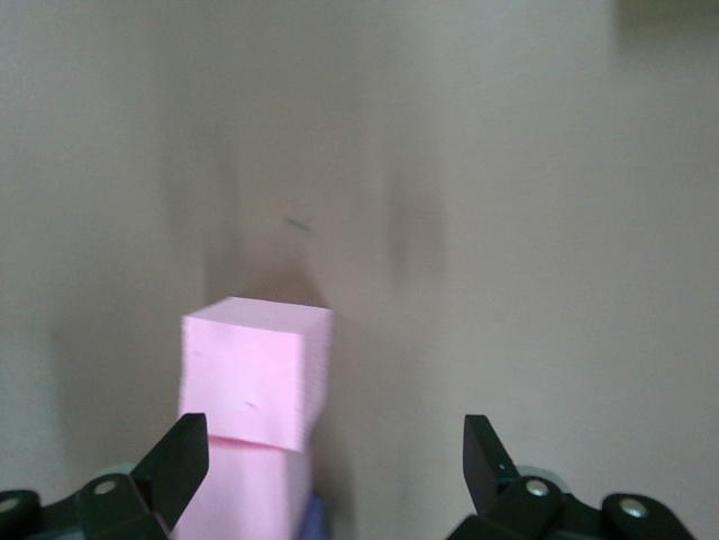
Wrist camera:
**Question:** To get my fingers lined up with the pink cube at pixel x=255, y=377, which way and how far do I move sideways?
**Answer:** Left by 4.2 centimetres.

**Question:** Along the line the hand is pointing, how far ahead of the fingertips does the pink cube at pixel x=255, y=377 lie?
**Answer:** Around 4.7 centimetres.

